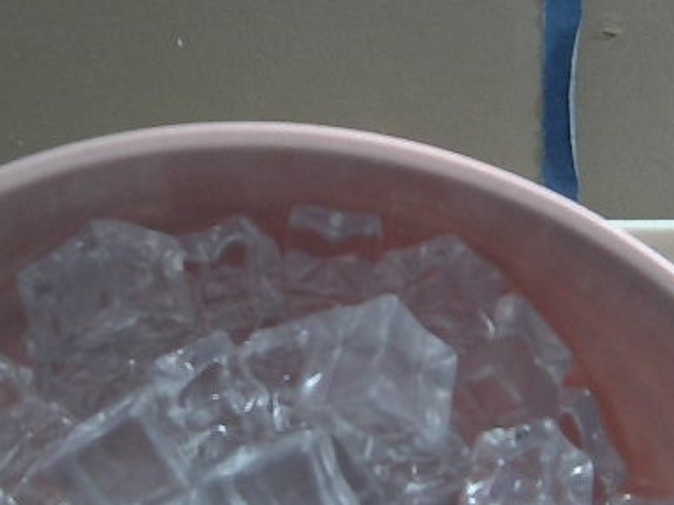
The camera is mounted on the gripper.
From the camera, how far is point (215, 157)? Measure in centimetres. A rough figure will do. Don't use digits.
Twelve centimetres
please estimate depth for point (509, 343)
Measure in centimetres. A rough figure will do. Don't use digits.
Fifteen centimetres
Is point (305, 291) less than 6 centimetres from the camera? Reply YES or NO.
NO
